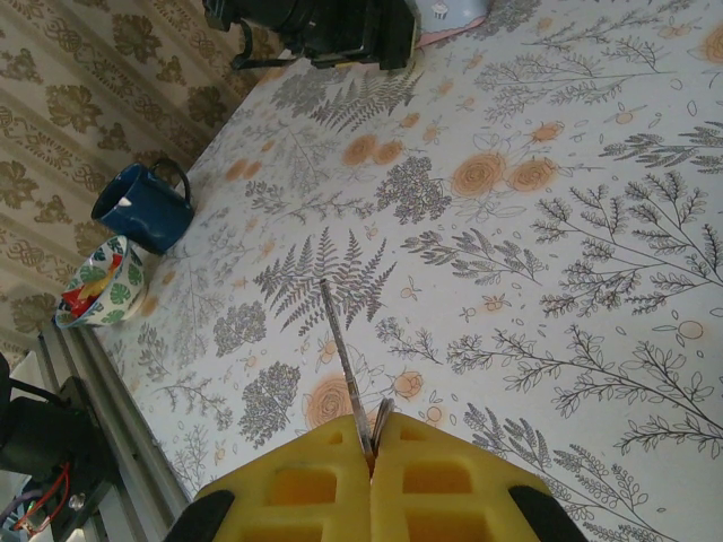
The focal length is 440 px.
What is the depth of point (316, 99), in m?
0.549
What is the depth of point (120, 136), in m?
0.677
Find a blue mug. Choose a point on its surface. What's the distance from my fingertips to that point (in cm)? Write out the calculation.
Where the fingertips would meet: pixel (370, 438), depth: about 9.3 cm
Blue mug: pixel (137, 206), depth: about 50.9 cm
Forward = object depth - fingertip depth = 50.9 - 9.3 = 41.6 cm
Right of the fingertips: about -26.5 cm
Down from the fingertips: about -11.1 cm
Straight-line distance = sqrt(forward^2 + right^2 + down^2) = sqrt(41.6^2 + (-26.5)^2 + (-11.1)^2) = 50.6 cm
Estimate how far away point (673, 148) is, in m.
0.248
